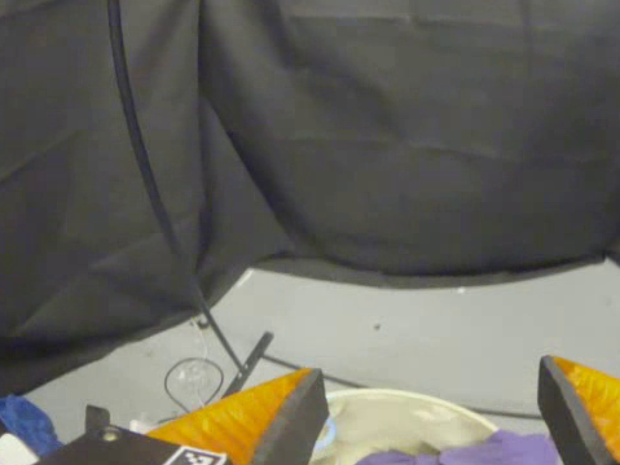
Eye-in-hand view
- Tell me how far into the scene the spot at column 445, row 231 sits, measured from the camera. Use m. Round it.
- 1.26 m
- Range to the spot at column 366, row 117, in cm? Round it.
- 108 cm
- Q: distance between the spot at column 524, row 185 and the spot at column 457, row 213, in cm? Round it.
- 23 cm
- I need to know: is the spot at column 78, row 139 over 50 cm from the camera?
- yes
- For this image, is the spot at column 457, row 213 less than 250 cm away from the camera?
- yes
